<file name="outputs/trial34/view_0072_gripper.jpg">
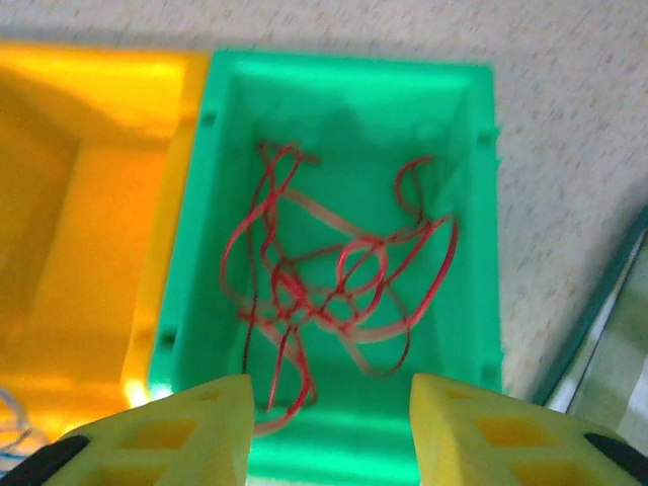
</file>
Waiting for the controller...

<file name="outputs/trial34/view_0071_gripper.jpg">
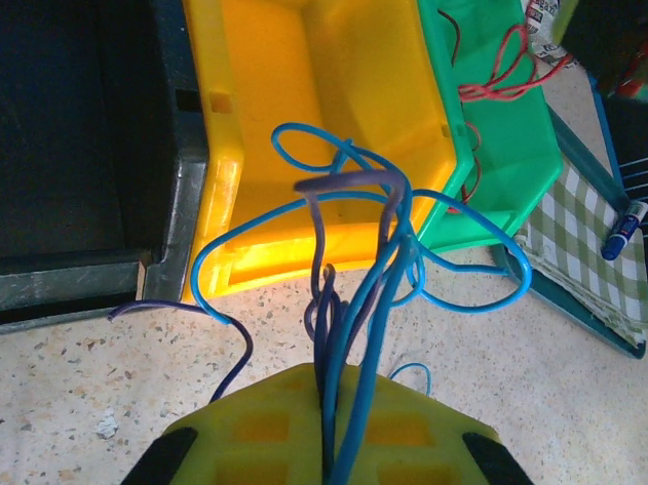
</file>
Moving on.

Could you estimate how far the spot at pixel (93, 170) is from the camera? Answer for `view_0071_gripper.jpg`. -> That's 16.4 centimetres.
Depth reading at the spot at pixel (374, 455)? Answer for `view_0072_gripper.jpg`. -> It's roughly 15.8 centimetres from the lens.
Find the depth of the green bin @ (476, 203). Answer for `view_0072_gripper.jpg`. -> 15.1 centimetres.
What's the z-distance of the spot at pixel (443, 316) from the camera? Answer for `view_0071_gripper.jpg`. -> About 28.3 centimetres.
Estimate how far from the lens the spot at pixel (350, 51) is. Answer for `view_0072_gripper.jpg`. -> It's 26.2 centimetres away.
